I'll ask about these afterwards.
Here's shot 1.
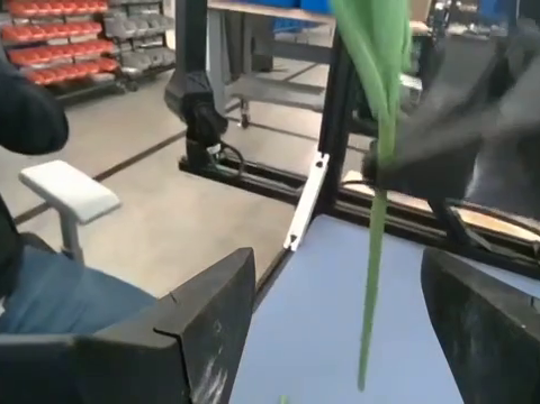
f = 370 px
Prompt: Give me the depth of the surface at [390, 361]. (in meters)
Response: 0.37 m

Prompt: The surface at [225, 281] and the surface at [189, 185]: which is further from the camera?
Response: the surface at [189, 185]

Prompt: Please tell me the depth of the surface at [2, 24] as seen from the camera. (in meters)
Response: 2.75 m

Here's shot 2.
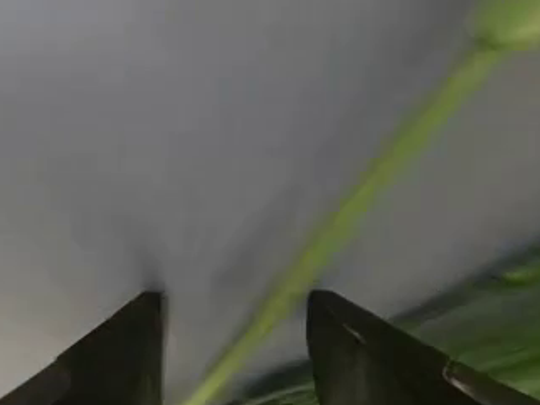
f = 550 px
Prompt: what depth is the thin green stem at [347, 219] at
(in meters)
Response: 0.11 m

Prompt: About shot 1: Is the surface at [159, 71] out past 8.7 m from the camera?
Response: no

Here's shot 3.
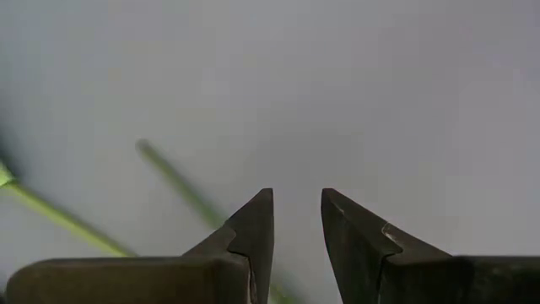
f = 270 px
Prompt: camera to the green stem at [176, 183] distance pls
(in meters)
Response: 0.17 m

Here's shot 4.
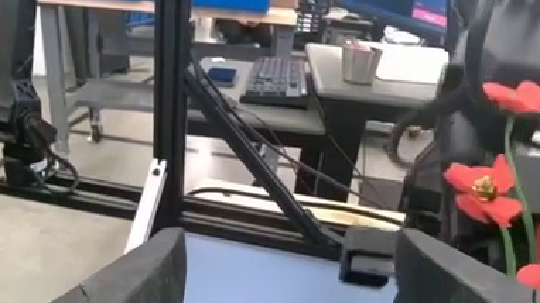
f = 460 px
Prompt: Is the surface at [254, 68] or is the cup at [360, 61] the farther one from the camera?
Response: the surface at [254, 68]

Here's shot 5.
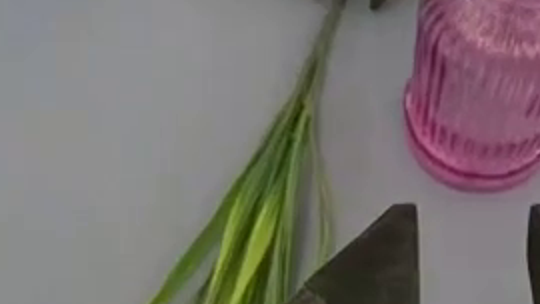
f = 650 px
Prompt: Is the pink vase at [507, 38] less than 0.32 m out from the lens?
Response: yes

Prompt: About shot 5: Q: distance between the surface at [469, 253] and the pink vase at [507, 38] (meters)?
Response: 0.10 m

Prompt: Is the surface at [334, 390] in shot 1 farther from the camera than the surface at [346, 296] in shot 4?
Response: no

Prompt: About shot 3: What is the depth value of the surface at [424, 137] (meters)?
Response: 0.18 m

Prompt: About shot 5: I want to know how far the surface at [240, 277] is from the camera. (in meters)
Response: 0.25 m

